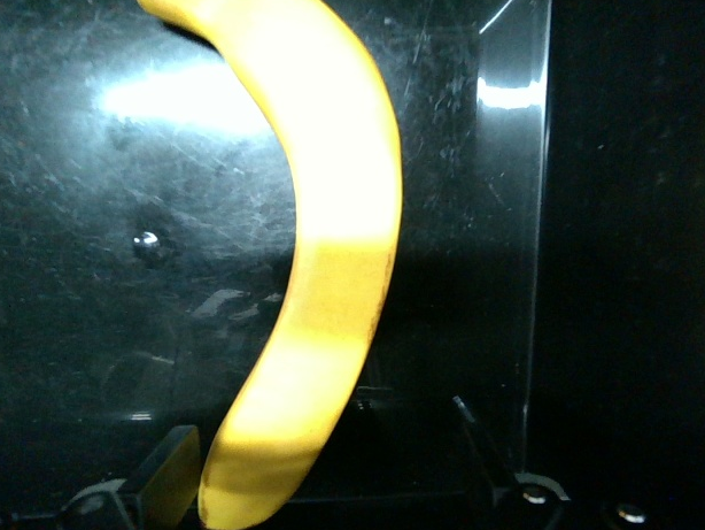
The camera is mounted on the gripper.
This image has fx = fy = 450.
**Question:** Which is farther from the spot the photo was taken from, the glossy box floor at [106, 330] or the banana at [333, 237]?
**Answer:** The glossy box floor, it's more distant.

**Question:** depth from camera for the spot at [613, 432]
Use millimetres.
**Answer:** It's 133 mm away.

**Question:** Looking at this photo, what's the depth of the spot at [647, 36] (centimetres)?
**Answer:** 11.6 cm.

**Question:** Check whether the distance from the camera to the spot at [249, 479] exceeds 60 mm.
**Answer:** Yes.

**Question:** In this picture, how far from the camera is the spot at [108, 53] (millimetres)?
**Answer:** Looks like 151 mm.

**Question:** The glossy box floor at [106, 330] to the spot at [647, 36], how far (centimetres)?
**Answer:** Approximately 19.7 cm.

